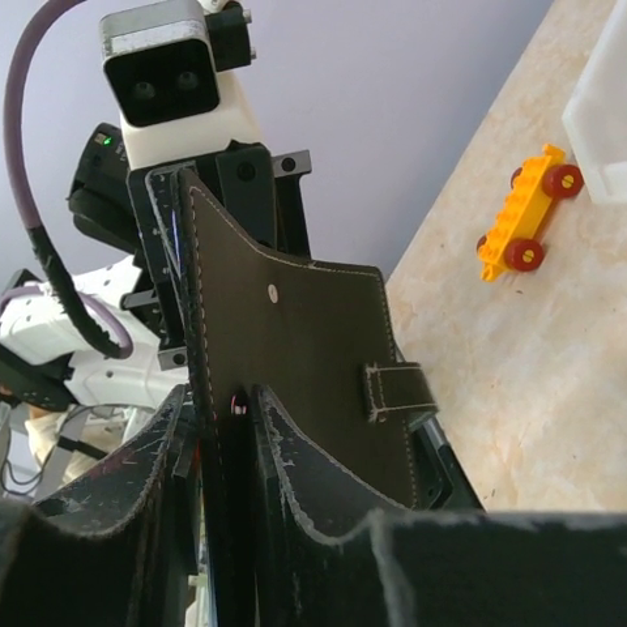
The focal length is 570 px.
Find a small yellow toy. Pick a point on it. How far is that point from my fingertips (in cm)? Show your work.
Where the fingertips would meet: at (224, 395), depth ≈ 14.9 cm
Small yellow toy: at (549, 182), depth ≈ 44.5 cm
Ahead = object depth − fingertip depth = 44.5 − 14.9 = 29.6 cm
Right of the fingertips ≈ 25.0 cm
Down from the fingertips ≈ -12.8 cm
Distance = √(ahead² + right² + down²) = √(29.6² + 25.0² + (-12.8)²) = 40.8 cm
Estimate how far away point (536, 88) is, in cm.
56.8
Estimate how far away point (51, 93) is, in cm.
70.3
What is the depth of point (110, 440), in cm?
87.6
